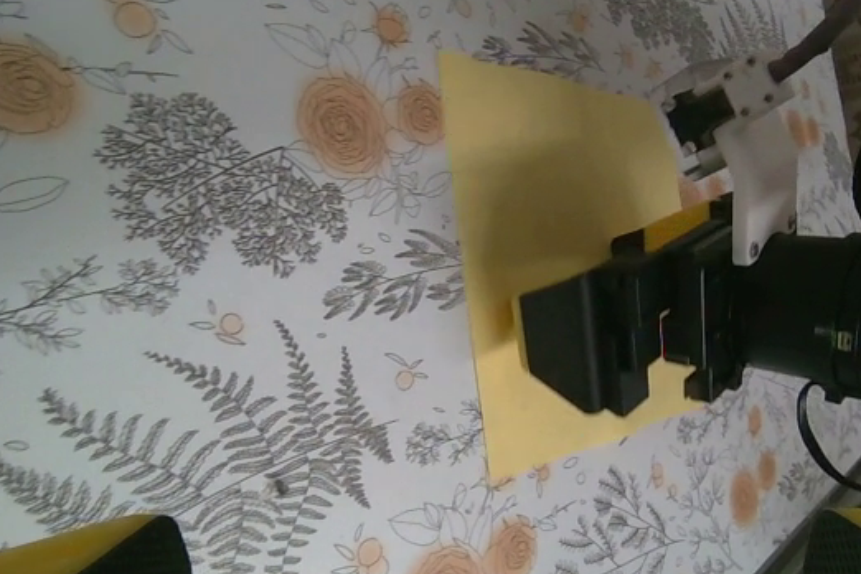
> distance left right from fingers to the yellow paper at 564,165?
right by 40 mm
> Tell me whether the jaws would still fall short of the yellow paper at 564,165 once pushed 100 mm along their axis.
yes
